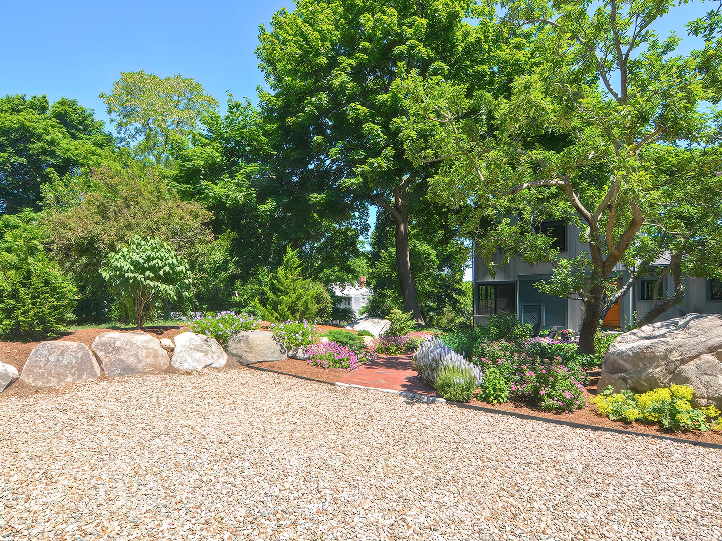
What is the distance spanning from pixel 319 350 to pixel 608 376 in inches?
219

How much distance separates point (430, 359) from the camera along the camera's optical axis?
22.8 feet

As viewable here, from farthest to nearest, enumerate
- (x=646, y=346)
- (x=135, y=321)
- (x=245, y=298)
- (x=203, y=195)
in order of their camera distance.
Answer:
(x=245, y=298), (x=203, y=195), (x=135, y=321), (x=646, y=346)

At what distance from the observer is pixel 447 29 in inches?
558

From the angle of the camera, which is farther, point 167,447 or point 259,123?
point 259,123

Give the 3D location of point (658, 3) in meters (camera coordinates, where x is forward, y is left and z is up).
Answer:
(6.88, -5.18, 4.67)

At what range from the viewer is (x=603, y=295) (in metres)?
8.90

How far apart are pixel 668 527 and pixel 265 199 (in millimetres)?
15452

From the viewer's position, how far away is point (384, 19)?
13.4 meters

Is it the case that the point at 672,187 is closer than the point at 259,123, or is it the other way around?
the point at 672,187

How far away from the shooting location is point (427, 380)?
7.06 meters

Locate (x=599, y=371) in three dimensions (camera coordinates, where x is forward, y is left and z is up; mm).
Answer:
(8464, -5149, -2185)

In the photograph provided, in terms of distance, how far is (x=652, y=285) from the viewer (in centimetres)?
1542

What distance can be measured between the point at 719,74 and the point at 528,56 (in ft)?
25.8

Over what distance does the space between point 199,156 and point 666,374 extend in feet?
58.2

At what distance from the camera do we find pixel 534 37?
1540 centimetres

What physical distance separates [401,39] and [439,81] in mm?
4354

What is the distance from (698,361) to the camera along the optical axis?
5554mm

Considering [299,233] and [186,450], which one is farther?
[299,233]

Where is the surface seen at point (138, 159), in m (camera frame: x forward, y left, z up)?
(24.85, 15.02, 7.47)

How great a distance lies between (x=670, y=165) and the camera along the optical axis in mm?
7547

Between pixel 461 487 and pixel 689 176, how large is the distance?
24.2ft

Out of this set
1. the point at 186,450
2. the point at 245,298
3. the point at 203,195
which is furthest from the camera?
the point at 245,298
